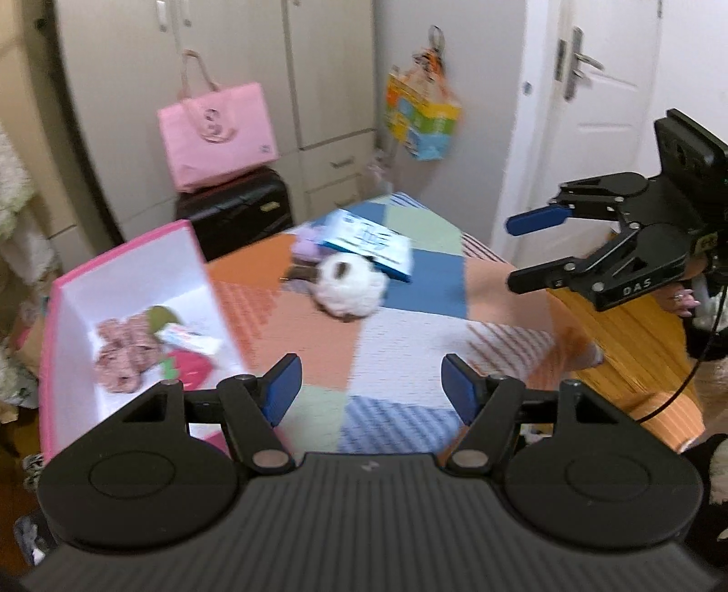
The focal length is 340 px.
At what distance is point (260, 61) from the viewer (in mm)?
876

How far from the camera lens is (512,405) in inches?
3.30

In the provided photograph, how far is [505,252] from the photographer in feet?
3.545

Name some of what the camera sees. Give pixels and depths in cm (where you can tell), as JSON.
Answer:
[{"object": "red strawberry plush", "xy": [193, 368], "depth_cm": 30.2}, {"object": "white door", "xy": [596, 104], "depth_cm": 80.5}, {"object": "box", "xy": [49, 346]}, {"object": "floral scrunchie", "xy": [123, 349], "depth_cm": 31.2}]

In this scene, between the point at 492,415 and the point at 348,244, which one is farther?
the point at 348,244

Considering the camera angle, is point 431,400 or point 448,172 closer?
point 431,400

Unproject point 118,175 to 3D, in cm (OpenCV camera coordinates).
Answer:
(-76.4, -32.1, 79.3)

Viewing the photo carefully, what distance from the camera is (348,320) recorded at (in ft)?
1.313

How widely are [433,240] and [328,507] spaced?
1.607ft

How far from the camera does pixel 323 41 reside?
949 mm

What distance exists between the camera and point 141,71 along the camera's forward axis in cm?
66.3

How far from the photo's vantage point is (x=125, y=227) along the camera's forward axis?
89.7cm

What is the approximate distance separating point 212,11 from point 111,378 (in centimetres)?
99.0

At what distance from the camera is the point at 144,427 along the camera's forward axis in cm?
6.0

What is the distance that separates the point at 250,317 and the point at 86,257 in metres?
1.045

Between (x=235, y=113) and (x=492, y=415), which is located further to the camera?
(x=235, y=113)

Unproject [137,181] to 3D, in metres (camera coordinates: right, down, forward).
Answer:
(-0.719, -0.310, 0.846)

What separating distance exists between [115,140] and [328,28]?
0.786 meters
